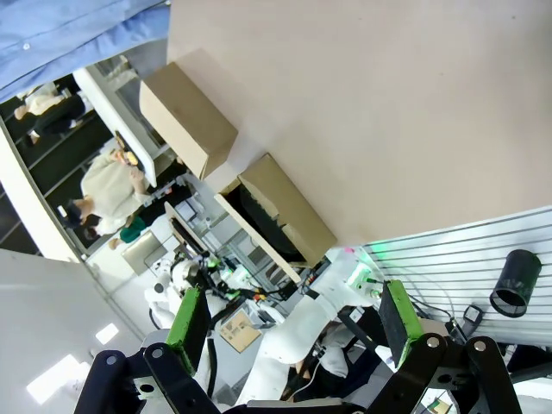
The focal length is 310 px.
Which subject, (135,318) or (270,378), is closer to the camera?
(270,378)

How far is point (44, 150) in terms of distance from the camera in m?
5.408

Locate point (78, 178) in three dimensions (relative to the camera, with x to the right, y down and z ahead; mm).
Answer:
(-4103, -760, 5669)

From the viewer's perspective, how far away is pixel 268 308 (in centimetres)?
269.6

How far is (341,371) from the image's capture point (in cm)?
267.4

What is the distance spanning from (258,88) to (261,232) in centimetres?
37.6

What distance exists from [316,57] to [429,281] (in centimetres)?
64.9

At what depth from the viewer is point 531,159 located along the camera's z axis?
0.779 ft

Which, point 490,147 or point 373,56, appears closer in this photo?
point 490,147

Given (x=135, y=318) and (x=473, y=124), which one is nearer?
(x=473, y=124)

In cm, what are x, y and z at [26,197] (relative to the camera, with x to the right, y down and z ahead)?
(-513.6, -34.1, 504.3)

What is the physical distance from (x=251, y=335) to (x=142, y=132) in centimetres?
259.6

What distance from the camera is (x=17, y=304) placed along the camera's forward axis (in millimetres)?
2414

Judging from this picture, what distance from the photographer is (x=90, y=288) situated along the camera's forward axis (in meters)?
4.830

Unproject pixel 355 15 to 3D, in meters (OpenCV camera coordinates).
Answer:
(0.086, -0.213, 0.283)

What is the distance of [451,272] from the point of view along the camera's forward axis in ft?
2.182

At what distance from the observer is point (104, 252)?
5653 mm

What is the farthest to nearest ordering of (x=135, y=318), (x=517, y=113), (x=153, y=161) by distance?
(x=135, y=318)
(x=153, y=161)
(x=517, y=113)

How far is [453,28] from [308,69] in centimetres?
21.5

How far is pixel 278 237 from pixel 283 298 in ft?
6.187

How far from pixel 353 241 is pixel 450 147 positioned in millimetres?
343

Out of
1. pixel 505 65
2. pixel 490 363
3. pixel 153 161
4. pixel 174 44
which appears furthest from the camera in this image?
pixel 153 161

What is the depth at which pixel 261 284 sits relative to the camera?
8.344 feet
